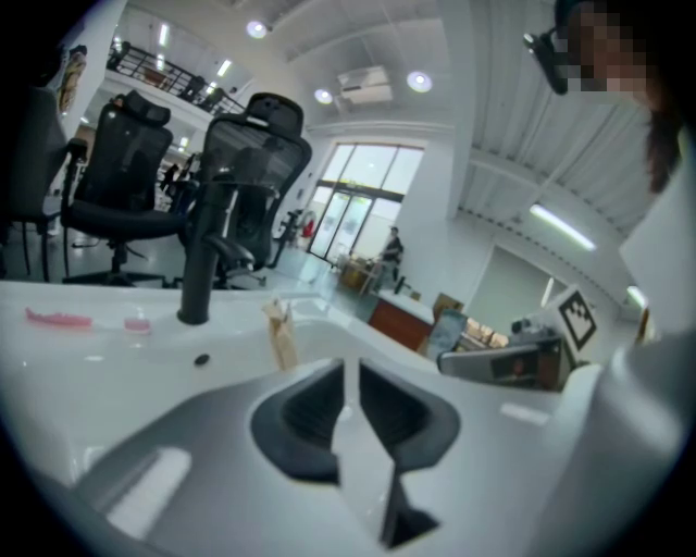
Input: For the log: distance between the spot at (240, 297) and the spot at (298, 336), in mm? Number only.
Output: 132
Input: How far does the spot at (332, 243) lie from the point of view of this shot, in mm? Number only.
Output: 4692
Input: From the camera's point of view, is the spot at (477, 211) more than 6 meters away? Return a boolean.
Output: false
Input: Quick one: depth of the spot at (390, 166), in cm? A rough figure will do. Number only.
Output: 395
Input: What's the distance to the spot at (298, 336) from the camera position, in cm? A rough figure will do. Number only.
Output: 29
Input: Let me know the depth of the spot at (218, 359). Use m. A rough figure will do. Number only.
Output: 0.16
